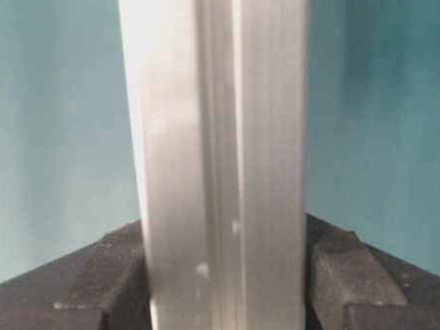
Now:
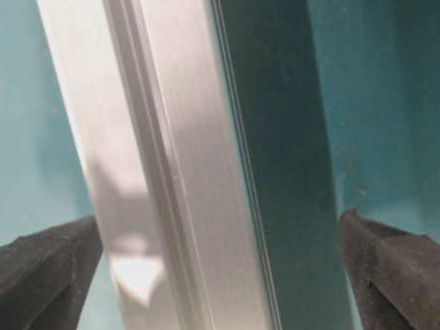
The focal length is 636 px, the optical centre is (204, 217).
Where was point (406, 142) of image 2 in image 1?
[324, 57]
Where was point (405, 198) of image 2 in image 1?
[315, 89]
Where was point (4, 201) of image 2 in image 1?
[92, 28]
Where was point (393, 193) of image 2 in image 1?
[310, 84]
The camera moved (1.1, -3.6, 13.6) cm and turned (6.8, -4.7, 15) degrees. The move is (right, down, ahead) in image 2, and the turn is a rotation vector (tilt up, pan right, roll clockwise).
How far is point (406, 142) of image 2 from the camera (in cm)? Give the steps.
Match in image 1: (324, 57)
Lens distortion: small
With the camera's turn undone = (324, 57) rotated by (-6.8, 4.7, -15) degrees = (339, 101)
Shift in x = 339 - 406 = -67 px
Pixels from centre = 339 - 204 = 135 px
Depth = (focal length * move right - pixels from centre * move ahead) / shift = (636 * 1.1 - 135 * 13.6) / (-67) = (699.6 - 1836) / (-67) = -1136.4 / (-67) = 17.0 cm
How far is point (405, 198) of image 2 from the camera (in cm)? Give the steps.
Match in image 1: (315, 89)
Lens distortion: small
With the camera's turn undone = (315, 89) rotated by (-6.8, 4.7, -15) degrees = (339, 133)
Shift in x = 339 - 405 = -66 px
Pixels from centre = 339 - 204 = 135 px
Depth = (focal length * move right - pixels from centre * move ahead) / shift = (636 * 1.1 - 135 * 13.6) / (-66) = (699.6 - 1836) / (-66) = -1136.4 / (-66) = 17.2 cm
